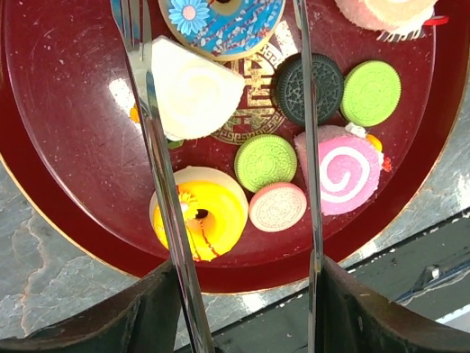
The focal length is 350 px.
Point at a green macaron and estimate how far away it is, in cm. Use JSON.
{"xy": [266, 162], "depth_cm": 25.2}
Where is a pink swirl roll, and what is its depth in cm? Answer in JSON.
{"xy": [342, 172], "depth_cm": 23.6}
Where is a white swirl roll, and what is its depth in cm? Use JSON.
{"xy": [195, 85], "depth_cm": 19.2}
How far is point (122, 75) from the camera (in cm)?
21.8
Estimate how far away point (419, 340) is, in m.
0.061
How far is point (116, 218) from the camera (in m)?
0.260
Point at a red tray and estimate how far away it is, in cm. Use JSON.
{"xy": [59, 126], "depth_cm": 22.4}
